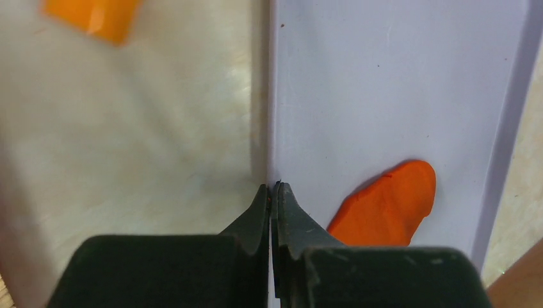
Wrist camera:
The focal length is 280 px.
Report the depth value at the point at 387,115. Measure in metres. 0.179 m
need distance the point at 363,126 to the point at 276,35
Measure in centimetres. 7.7 cm
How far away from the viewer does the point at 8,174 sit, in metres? 0.108 m
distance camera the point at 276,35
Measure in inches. 5.4 in
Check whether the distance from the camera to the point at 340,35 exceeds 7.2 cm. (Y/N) Y
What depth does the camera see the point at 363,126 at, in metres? 0.173 m
